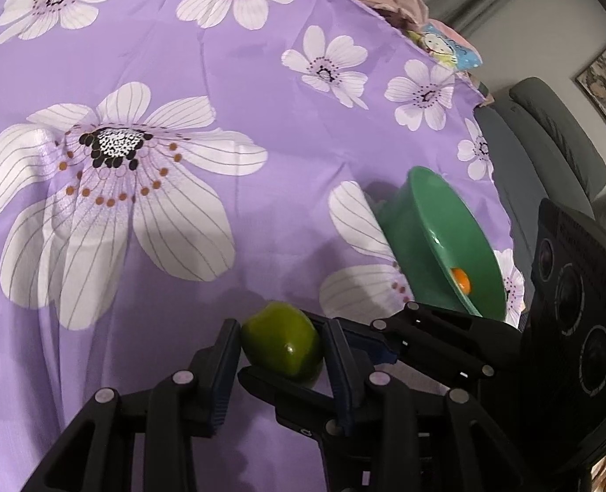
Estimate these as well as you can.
I want the depth gap: how far behind pixel (108,220) is the green bowl at (451,218)? (in cm) -> 21 cm
How far from the purple floral cloth at (152,280) is pixel (436,370)? (in cm) -> 17 cm
Distance from pixel (108,220) to the green bowl at (451,218)? (in cm) -> 40 cm
dist pixel (140,363) to pixel (364,248)? (in cm) -> 20 cm
How long would a straight line from pixel (68,201) to pixel (193,191) be? (in cm) -> 9 cm
What's the range from the camera to pixel (68,201)? (in cm) -> 12 cm
